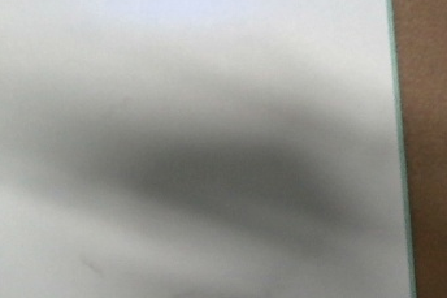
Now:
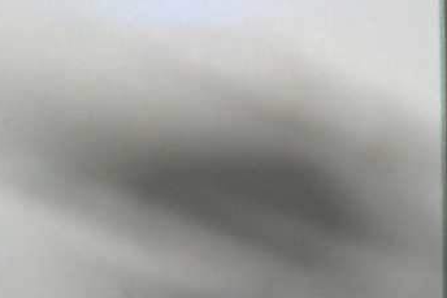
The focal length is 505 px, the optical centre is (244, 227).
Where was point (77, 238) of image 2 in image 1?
[33, 209]
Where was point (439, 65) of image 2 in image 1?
[386, 8]
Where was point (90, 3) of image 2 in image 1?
out of view
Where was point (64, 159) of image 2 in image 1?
[14, 128]
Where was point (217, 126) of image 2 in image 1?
[165, 86]
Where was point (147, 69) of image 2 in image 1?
[90, 31]
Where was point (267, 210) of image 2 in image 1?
[221, 168]
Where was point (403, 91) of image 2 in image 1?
[351, 38]
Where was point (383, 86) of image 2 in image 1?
[331, 34]
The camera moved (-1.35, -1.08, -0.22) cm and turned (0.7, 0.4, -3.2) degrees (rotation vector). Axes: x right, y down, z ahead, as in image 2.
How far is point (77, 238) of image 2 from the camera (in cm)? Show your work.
In image 1: (33, 209)
Lens distortion: small
Corrected for the turn = (33, 209) rotated by (-0.7, -0.4, 3.2) degrees = (30, 203)
Parallax in x = 30 - 77 = -47 px
Pixels from centre = 30 - 244 = -214 px
Depth = (focal length × move right - pixels from centre × move ahead) / parallax = (505 × (-1.35) - (-214) × (-0.22)) / (-47) = (-681.75 - 47.08) / (-47) = -728.83 / (-47) = 15.5 cm
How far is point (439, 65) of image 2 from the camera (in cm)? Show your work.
In image 1: (386, 8)
Lens distortion: small
Corrected for the turn = (386, 8) rotated by (-0.7, -0.4, 3.2) degrees = (393, 24)
Parallax in x = 393 - 439 = -46 px
Pixels from centre = 393 - 244 = 149 px
Depth = (focal length × move right - pixels from centre × move ahead) / parallax = (505 × (-1.35) - 149 × (-0.22)) / (-46) = (-681.75 - (-32.78)) / (-46) = -648.97 / (-46) = 14.1 cm
